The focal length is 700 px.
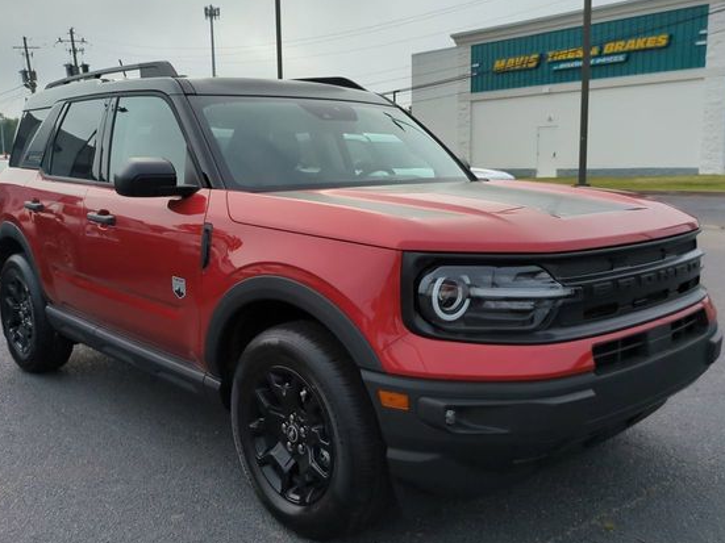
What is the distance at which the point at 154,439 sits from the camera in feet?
12.1

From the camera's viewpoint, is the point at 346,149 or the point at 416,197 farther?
the point at 346,149

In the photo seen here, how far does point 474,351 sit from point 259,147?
5.44 ft

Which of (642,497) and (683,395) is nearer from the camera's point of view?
(642,497)

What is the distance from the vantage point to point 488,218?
2.37m

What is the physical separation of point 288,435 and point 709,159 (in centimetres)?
3159

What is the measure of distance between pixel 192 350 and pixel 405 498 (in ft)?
4.13

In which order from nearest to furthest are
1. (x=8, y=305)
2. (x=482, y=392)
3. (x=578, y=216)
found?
(x=482, y=392) < (x=578, y=216) < (x=8, y=305)

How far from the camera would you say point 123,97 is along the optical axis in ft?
12.7

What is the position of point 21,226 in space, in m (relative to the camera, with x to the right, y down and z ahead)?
(-2.26, -0.30, 4.63)

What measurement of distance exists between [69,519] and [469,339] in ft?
6.16

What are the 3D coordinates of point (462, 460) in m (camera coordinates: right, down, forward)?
(0.32, 0.60, 2.21)

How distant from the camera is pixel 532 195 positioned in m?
3.05

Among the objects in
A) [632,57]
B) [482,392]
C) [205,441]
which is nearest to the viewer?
[482,392]

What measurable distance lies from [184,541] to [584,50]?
19996 mm

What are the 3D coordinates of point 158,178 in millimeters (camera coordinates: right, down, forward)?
(-860, -394, 2952)

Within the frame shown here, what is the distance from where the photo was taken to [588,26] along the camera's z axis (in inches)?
768

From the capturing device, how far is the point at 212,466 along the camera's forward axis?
3371mm

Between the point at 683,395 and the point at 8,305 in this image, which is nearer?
the point at 683,395

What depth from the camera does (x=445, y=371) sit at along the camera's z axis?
215 cm

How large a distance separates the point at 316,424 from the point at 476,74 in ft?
126

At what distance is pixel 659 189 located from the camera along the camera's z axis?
891 inches

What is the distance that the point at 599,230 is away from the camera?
2412 mm
